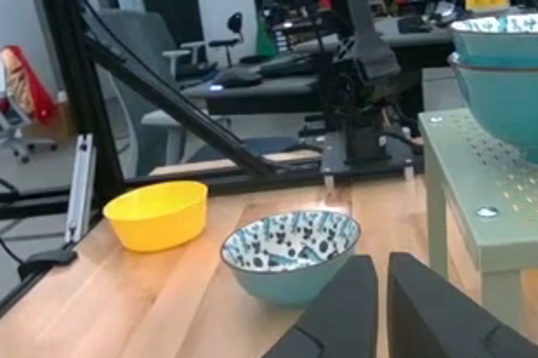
In the comparison between the yellow bowl at pixel (x=172, y=212) and the patterned bowl at pixel (x=285, y=254), the closer to the camera is the patterned bowl.
The yellow bowl at pixel (x=172, y=212) measures 10 cm across.
